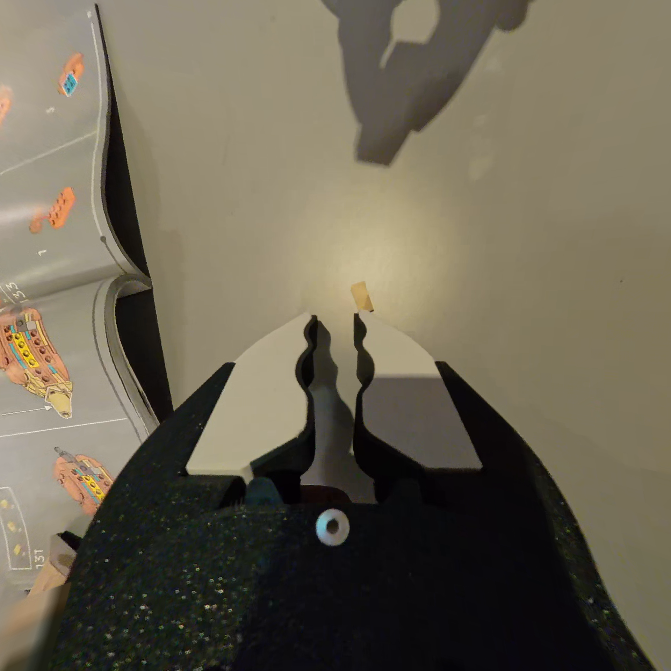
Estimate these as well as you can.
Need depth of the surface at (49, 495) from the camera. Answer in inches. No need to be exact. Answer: 7 inches.
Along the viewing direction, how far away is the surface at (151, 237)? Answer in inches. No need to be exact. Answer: 7 inches.
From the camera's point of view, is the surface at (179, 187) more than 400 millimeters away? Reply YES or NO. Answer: NO.
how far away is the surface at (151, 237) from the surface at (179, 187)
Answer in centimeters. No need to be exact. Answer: 3 centimeters.
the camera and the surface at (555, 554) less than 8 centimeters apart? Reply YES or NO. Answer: YES.
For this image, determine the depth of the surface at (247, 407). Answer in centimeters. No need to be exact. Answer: 8 centimeters.
